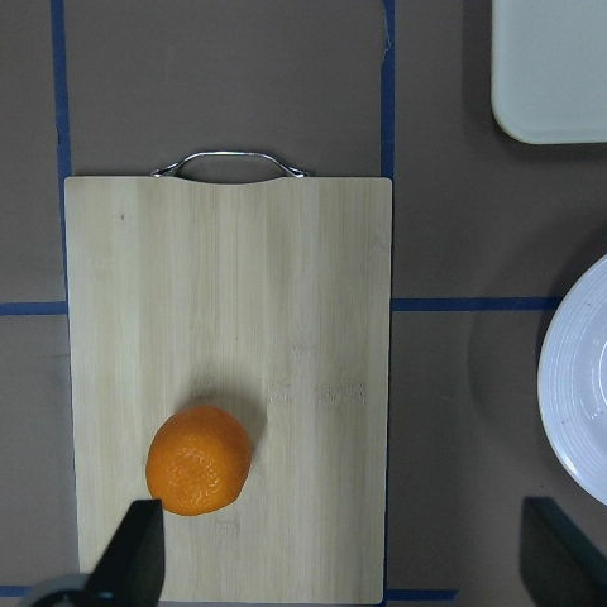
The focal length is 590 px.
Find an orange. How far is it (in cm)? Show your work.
Pixel: (200, 455)
Edges: (181, 513), (216, 408)
Apparent size = √((216 - 181)² + (513 - 408)²) = 111 px
Actual size ≈ 7.3 cm
Distance = focal length × actual size / apparent size = 590 × 7.3 / 111 = 38.8 cm
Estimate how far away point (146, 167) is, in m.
0.437
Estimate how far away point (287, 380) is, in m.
0.446
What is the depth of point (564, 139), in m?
0.418
